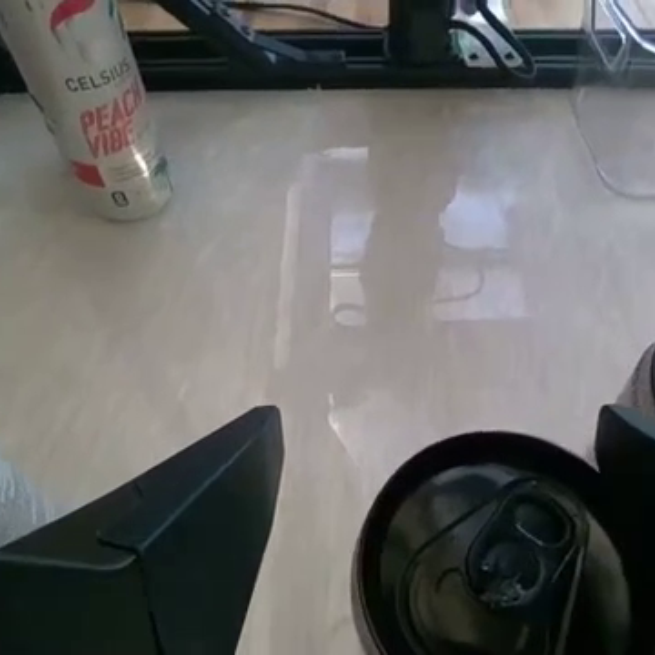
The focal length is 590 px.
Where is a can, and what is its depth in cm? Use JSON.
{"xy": [62, 35], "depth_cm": 29.3}
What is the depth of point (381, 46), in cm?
51.4
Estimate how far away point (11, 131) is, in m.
0.458
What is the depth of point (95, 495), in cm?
27.4
